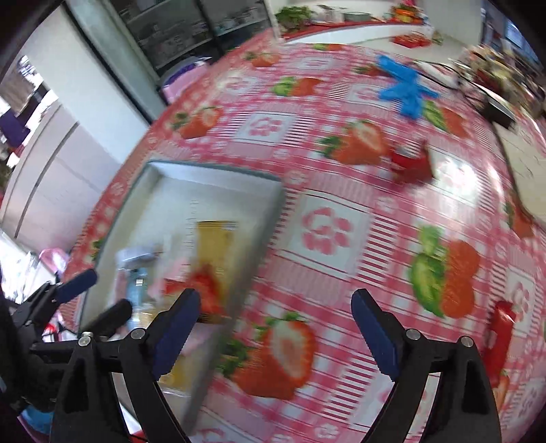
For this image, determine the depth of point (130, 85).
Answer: 62.5cm
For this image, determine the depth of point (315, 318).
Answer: 15.7cm
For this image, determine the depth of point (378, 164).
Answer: 19.6cm
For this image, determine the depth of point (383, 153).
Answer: 20.0cm
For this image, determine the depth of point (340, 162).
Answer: 20.7cm
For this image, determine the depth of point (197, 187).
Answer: 23.7cm
